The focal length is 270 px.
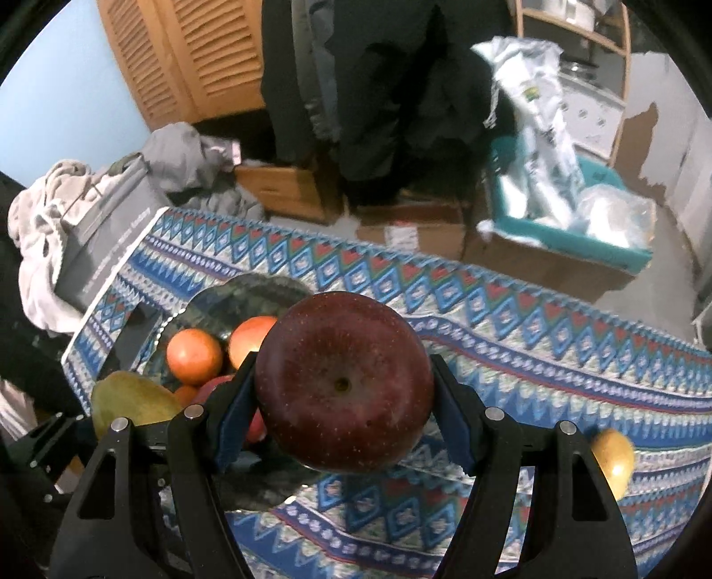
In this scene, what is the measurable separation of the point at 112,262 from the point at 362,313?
58.6 cm

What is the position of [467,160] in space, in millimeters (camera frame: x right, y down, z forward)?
(247, -258, 472)

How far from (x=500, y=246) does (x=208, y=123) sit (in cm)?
96.3

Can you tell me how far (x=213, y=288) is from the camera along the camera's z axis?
0.968 feet

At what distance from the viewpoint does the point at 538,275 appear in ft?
1.35

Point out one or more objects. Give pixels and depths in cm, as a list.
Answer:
- dark red apple (343, 383): 8.6 cm

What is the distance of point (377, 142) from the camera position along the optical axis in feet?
1.46

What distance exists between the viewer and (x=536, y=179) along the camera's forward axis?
0.36 metres

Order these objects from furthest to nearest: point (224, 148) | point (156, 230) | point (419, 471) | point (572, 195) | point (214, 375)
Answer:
point (224, 148), point (156, 230), point (572, 195), point (214, 375), point (419, 471)

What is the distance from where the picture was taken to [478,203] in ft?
1.66

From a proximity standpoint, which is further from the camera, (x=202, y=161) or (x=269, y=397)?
(x=202, y=161)

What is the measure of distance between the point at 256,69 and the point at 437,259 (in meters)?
0.62

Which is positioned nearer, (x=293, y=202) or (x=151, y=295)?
(x=151, y=295)

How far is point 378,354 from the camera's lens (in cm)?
8.6

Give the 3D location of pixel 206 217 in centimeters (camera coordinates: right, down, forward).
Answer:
(-23.9, -12.2, 42.2)

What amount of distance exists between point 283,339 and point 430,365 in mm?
55

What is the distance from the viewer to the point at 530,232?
350 millimetres

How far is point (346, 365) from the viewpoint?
8.6 centimetres
